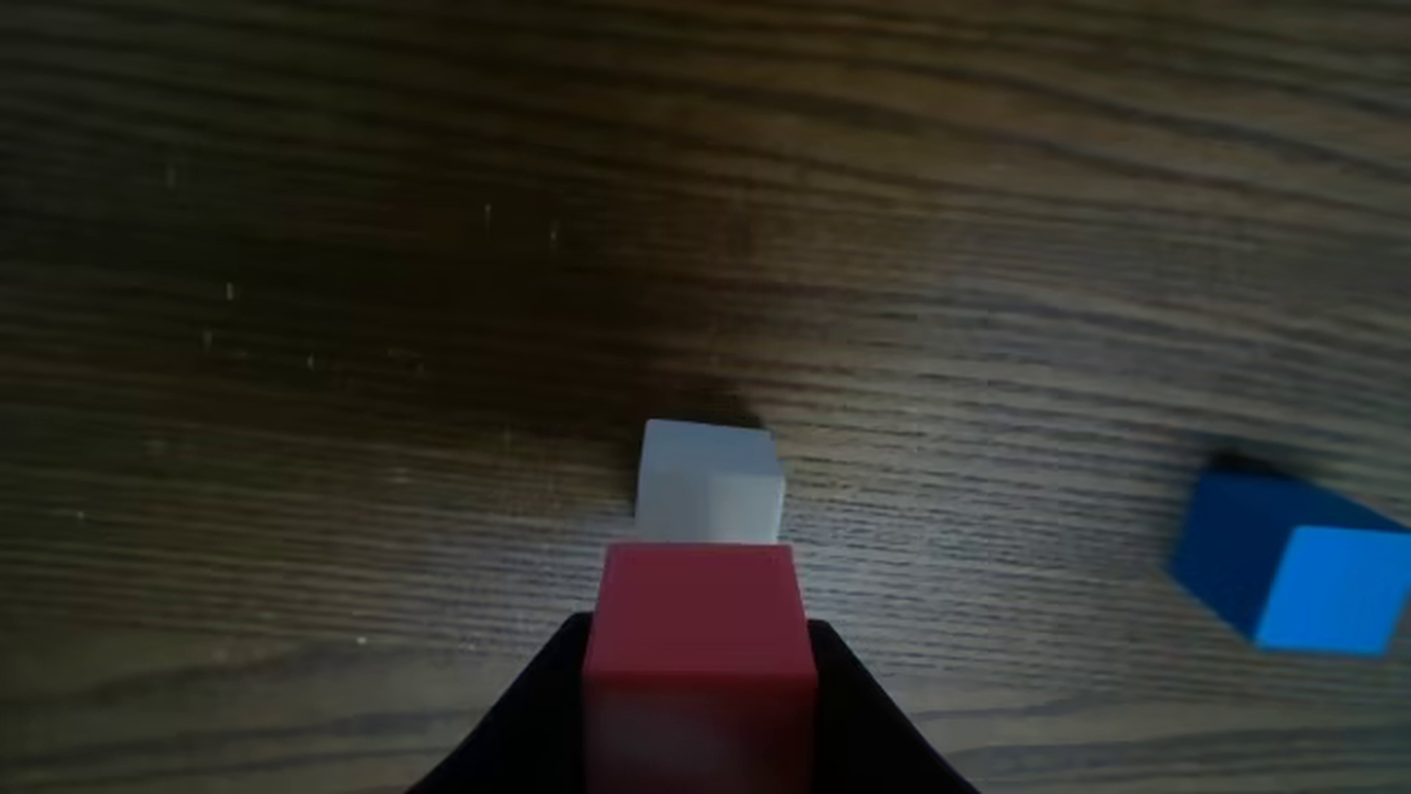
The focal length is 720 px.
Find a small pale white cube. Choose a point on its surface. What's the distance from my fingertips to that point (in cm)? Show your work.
Where the fingertips would meet: at (691, 663), depth: about 9.6 cm
Small pale white cube: at (715, 479), depth: about 12.3 cm
Forward = object depth - fingertip depth = 12.3 - 9.6 = 2.7 cm
Right of the fingertips: about 0.4 cm
Down from the fingertips: about -2.2 cm
Total distance = sqrt(forward^2 + right^2 + down^2) = sqrt(2.7^2 + 0.4^2 + (-2.2)^2) = 3.5 cm
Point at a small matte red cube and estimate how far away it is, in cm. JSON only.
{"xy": [704, 607], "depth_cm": 8.9}
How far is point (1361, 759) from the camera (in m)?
0.177
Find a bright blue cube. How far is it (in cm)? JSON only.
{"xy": [1293, 561], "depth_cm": 13.2}
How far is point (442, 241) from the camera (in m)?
0.139
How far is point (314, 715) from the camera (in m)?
0.168
